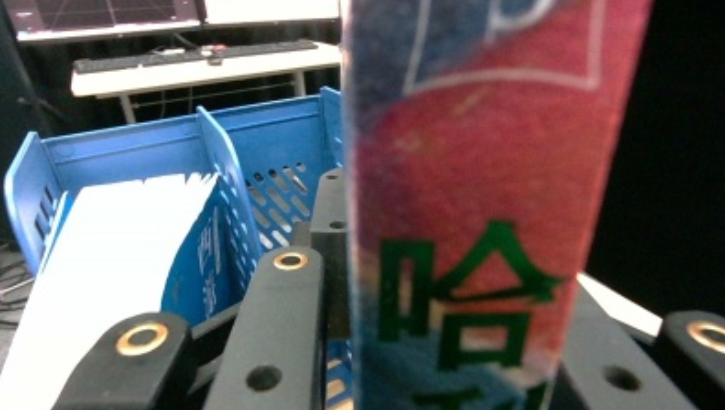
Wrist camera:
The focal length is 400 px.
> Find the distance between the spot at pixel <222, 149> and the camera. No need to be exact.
Around 0.20 m.
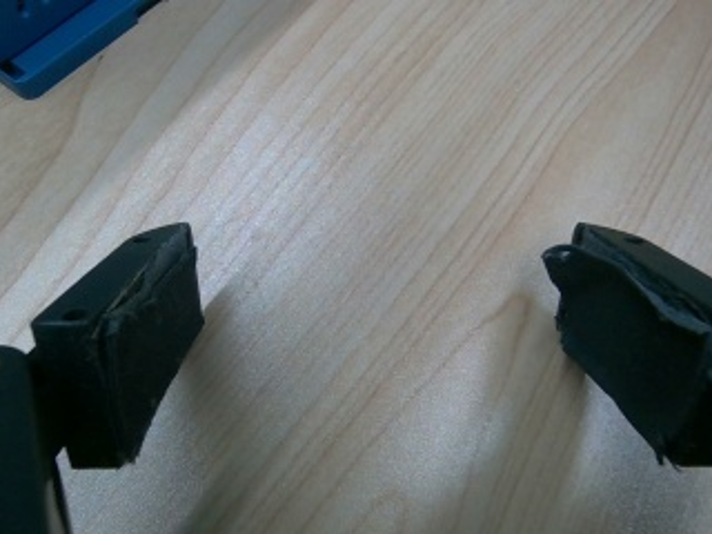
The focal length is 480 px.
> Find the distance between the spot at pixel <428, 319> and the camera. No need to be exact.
Around 0.10 m.
